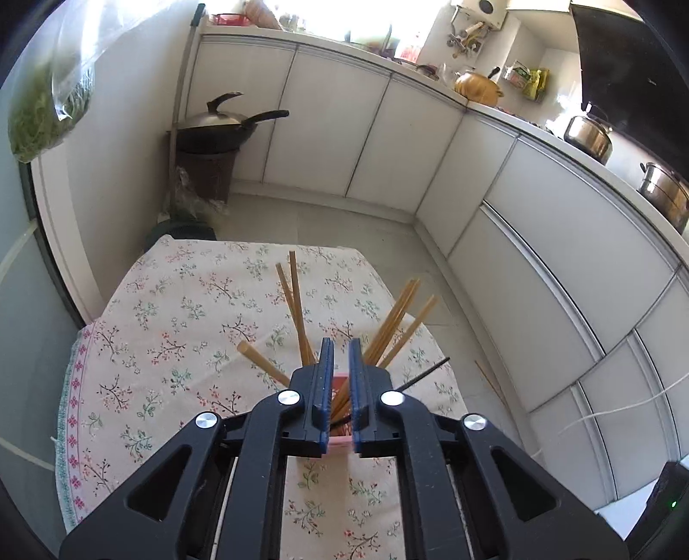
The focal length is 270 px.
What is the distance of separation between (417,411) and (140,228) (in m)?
0.945

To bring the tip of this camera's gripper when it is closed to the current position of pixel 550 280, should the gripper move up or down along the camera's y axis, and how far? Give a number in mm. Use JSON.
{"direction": "up", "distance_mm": 40}

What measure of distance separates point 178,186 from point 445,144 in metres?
1.154

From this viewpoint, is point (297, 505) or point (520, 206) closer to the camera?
point (297, 505)

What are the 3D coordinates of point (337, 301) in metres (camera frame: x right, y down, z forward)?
(-0.012, 0.035, 0.469)

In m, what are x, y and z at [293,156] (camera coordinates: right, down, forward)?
(-0.223, -0.544, 1.048)

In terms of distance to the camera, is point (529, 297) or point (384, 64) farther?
point (384, 64)

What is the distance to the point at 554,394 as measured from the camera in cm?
53.1

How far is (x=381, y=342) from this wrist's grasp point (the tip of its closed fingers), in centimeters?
13.6

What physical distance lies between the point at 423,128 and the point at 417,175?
0.248 metres

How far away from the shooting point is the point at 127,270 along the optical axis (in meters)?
0.624

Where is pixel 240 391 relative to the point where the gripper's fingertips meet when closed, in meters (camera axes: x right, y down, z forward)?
(-0.134, 0.106, 0.173)

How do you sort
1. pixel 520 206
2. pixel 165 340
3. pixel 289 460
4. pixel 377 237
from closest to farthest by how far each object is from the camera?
pixel 289 460
pixel 165 340
pixel 520 206
pixel 377 237

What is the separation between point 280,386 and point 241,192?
1.045 meters

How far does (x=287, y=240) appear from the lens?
1.014m

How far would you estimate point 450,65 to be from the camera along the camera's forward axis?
1.151m

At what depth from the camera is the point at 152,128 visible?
1.844 feet

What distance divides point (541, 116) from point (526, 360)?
139.8 centimetres

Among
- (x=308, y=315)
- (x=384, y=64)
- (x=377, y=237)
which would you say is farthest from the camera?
(x=377, y=237)

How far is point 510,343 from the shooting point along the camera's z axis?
73.7cm

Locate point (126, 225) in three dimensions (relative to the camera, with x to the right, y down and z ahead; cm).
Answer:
(-64.2, -16.7, 57.3)

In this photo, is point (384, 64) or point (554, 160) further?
point (384, 64)

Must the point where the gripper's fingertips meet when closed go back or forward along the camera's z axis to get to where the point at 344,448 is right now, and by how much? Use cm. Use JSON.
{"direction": "forward", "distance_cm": 12.1}

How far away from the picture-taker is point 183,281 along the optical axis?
1.258ft

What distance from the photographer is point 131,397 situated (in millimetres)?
232

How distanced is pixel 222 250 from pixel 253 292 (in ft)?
0.382

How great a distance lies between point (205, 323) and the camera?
35.1 cm
